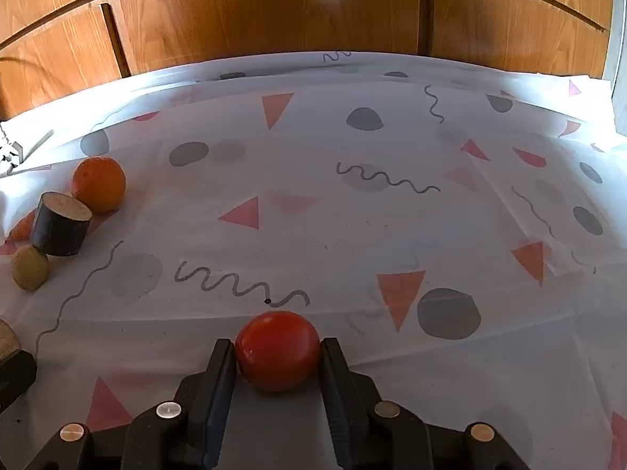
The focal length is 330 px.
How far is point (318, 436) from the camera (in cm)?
9.8
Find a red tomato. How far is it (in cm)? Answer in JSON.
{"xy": [277, 350], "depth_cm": 10.8}
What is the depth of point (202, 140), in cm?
23.7
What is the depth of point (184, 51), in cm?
33.3
